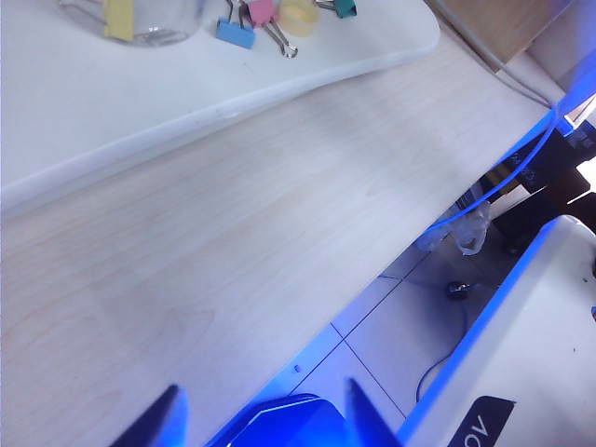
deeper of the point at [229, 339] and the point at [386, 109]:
The point at [386, 109].
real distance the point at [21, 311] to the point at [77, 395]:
5cm.
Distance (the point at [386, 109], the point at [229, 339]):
29cm.
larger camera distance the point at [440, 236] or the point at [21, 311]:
The point at [440, 236].
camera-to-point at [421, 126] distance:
45cm.
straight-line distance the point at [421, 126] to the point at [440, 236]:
94cm.
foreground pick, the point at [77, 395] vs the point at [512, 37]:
The point at [77, 395].
